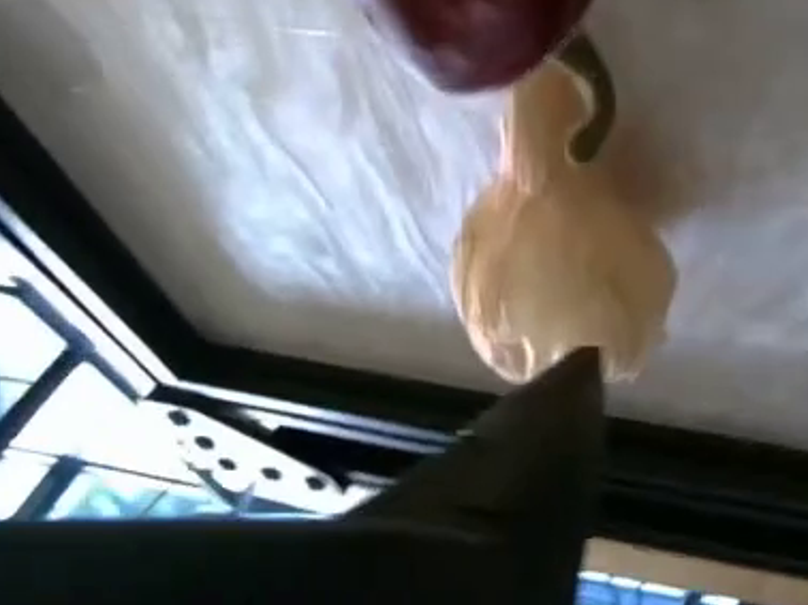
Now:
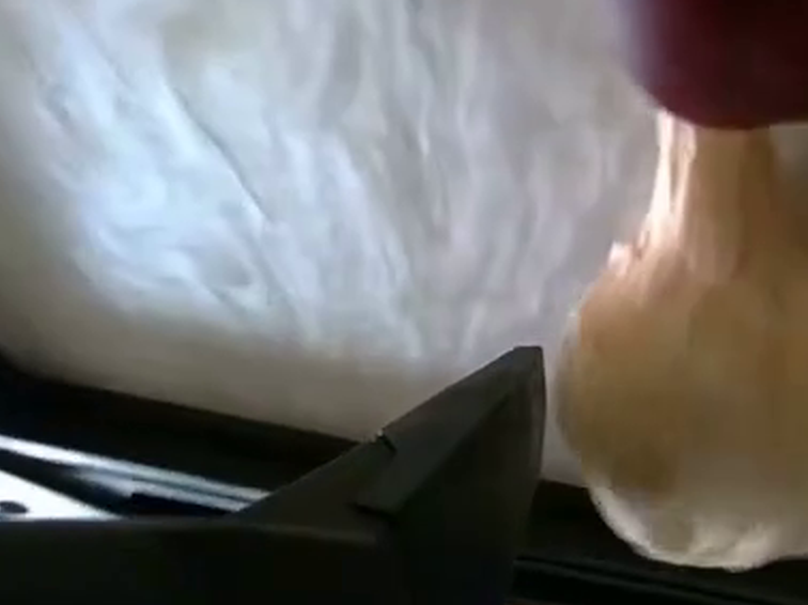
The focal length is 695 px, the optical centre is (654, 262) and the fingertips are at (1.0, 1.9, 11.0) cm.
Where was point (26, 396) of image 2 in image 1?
[205, 354]
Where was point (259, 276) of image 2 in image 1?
[332, 247]
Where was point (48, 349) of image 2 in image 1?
[217, 319]
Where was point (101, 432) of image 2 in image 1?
[251, 378]
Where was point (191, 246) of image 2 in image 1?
[290, 230]
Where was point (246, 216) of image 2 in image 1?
[316, 204]
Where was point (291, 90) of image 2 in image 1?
[324, 113]
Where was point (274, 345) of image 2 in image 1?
[351, 298]
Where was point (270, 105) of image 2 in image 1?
[314, 125]
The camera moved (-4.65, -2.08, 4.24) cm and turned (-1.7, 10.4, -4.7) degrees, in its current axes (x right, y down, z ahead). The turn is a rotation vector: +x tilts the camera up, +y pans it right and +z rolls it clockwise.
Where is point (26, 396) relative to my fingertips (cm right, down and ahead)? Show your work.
Same point in image 1: (205, 354)
Lens distortion: small
Without the rotation = (205, 354) rotated by (1.7, -10.4, 4.7) degrees = (-5, 297)
Shift in y = 297 - 396 = -99 px
Pixels from centre = 297 - 262 = 35 px
Depth = (focal length × move down - pixels from centre × move ahead) / shift = (695 × (-2.08) - 35 × 4.24) / (-99) = (-1445.6 - 148.4) / (-99) = -1594 / (-99) = 16.1 cm
Right of the camera ≈ -14.7 cm
Down from the camera ≈ 3.2 cm
Offset = (right, down, depth) - fingertips = (-14.7, 3.2, 16.1) - (1.0, 1.9, 11.0) = (-15.7, 1.3, 5.1) cm
Is that point where the fingertips would close? no
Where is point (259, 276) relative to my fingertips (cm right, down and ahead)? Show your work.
Same point in image 1: (332, 247)
Lens distortion: small
Without the rotation = (332, 247) rotated by (1.7, -10.4, 4.7) degrees = (166, 189)
Shift in x = 166 - 259 = -93 px
Pixels from centre = 166 - 654 = -488 px
Depth = (focal length × move right - pixels from centre × move ahead) / shift = (695 × (-4.65) - (-488) × 4.24) / (-93) = (-3231.75 - (-2069.12)) / (-93) = -1162.63 / (-93) = 12.5 cm
Right of the camera = (x - centre x) × depth / focal length = (259 - 654) × 12.5 / 695 = -7.1 cm
Down from the camera = (y - centre y) × depth / focal length = (276 - 262) × 12.5 / 695 = 0.3 cm
Offset = (right, down, depth) - fingertips = (-7.1, 0.3, 12.5) - (1.0, 1.9, 11.0) = (-8.1, -1.6, 1.5) cm
Is that point where the fingertips would close? no
